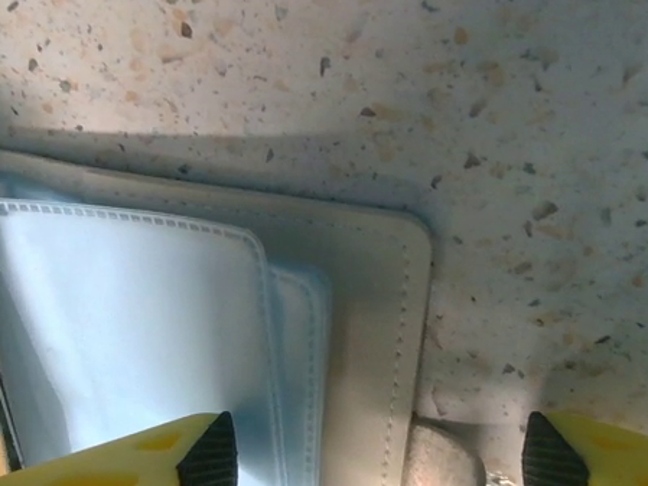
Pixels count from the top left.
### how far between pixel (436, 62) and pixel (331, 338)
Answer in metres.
0.049 m

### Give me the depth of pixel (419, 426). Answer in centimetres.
10.2 cm

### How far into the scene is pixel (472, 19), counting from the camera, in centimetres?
7.1 cm

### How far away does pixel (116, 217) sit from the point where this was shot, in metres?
0.100 m

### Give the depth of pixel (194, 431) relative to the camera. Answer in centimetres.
8.5 cm

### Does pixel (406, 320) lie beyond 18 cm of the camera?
No

